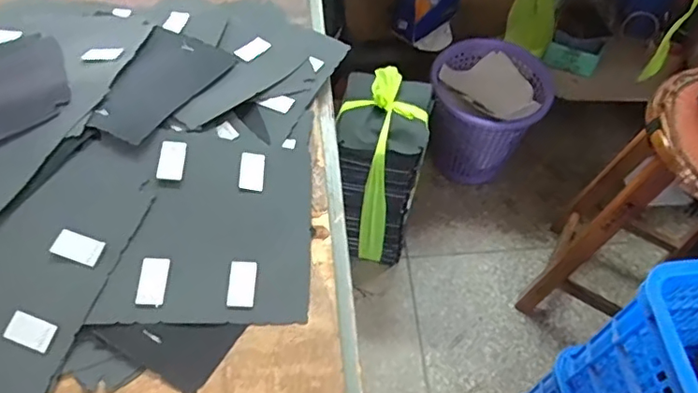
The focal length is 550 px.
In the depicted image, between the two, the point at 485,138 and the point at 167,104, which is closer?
the point at 167,104

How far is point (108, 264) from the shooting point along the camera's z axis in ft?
1.39

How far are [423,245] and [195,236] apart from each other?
99.7cm

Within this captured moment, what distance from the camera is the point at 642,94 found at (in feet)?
4.65

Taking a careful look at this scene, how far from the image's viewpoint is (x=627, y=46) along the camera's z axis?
145.5 centimetres

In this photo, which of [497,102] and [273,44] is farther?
[497,102]

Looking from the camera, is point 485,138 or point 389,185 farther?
point 485,138

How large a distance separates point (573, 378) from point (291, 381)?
60.9 cm

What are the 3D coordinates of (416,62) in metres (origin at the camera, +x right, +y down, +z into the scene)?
(0.191, -0.378, 1.537)

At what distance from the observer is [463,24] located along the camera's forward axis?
177.2cm

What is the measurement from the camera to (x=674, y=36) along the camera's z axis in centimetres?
139.4

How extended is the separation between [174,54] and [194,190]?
183mm

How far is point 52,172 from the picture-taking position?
1.477 feet

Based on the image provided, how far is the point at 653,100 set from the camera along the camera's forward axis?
2.772ft

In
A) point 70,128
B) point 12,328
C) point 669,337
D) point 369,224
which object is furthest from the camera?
point 369,224

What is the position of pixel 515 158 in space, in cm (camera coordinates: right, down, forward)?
(47.8, -10.9, 157.1)

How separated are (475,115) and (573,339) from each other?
0.56m

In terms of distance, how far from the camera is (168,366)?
15.68 inches

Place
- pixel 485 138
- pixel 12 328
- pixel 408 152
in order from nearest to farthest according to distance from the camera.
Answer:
1. pixel 12 328
2. pixel 408 152
3. pixel 485 138

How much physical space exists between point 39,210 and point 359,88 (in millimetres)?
759

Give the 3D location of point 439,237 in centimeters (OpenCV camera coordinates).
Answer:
(23.2, 10.5, 140.2)

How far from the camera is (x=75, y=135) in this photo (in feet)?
1.54

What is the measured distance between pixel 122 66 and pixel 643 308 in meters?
0.62
